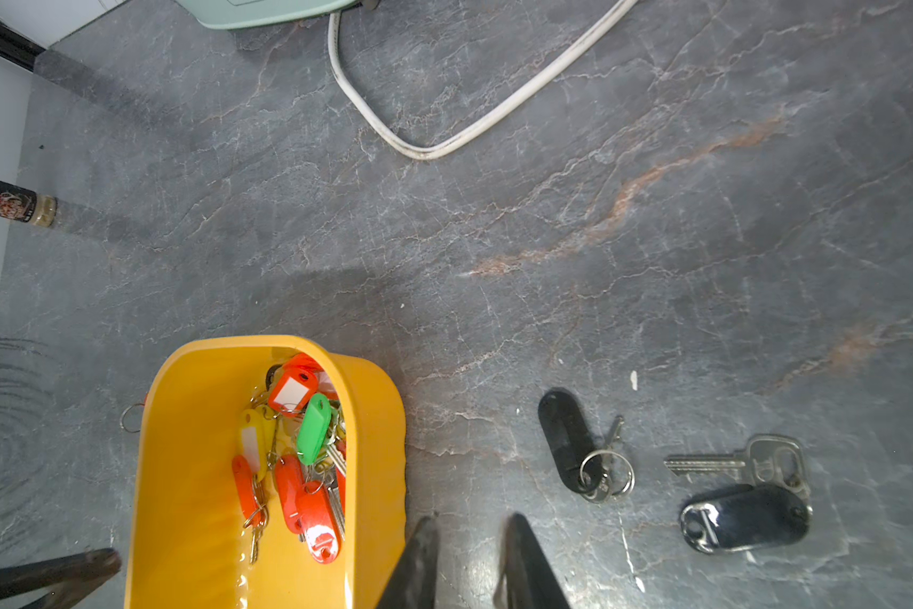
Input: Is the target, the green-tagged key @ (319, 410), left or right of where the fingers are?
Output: left
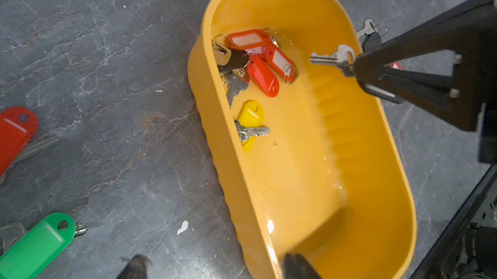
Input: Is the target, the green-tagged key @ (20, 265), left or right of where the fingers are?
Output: left
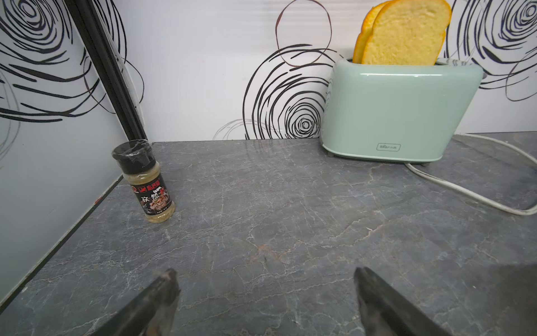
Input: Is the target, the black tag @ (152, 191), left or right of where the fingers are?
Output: left
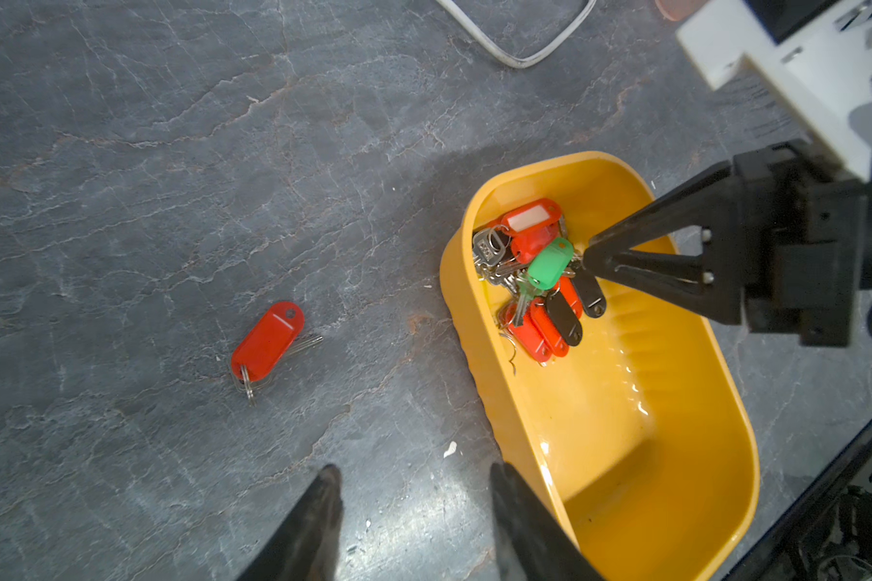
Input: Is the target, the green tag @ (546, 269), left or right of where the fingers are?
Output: right
